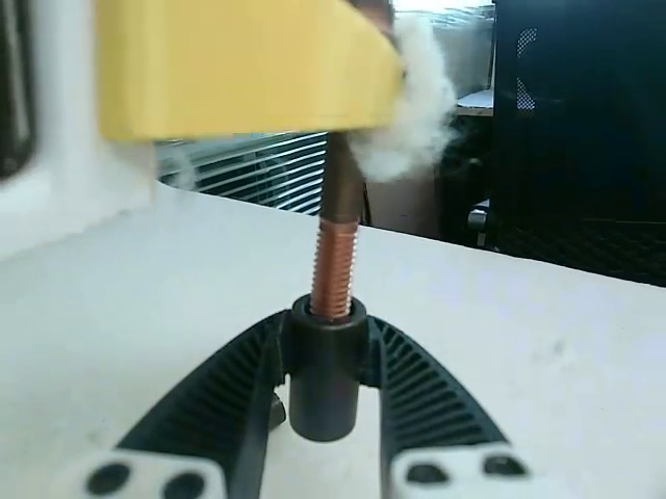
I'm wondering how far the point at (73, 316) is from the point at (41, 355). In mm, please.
46 millimeters

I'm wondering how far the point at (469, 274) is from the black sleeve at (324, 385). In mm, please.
302 millimeters

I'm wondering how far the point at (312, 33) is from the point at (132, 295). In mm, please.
351 millimeters

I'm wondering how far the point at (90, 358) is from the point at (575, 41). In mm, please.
660 millimeters

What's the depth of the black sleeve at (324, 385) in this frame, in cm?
12.0 centimeters

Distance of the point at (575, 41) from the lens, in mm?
617 millimeters

